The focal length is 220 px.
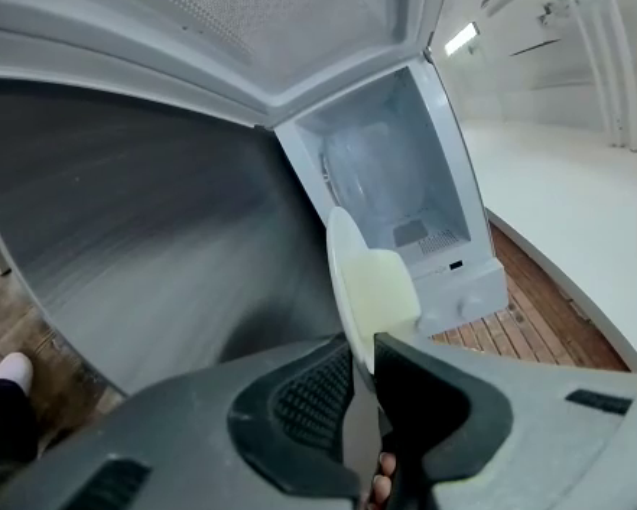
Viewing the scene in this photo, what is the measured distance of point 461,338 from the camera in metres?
0.799

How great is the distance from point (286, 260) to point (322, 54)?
0.231 m

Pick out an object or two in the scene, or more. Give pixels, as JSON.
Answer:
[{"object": "plate", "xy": [366, 281]}]

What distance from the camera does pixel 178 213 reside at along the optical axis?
149mm

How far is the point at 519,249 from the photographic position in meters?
0.905

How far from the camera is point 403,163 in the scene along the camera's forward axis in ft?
1.649

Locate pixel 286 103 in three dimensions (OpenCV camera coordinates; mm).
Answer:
(-45, -181, 229)

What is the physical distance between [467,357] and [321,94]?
0.302 metres

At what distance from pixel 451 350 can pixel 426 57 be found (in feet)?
1.069

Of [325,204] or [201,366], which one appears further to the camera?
[325,204]

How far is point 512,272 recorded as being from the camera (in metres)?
0.849

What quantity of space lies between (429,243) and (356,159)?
30.5 centimetres

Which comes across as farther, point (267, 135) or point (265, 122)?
point (267, 135)

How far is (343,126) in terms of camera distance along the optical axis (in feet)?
1.595

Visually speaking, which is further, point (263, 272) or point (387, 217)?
point (387, 217)

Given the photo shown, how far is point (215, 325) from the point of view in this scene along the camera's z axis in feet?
0.487

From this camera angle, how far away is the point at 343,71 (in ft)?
0.638

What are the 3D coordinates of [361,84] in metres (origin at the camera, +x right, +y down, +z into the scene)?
(0.050, -0.224, 0.232)
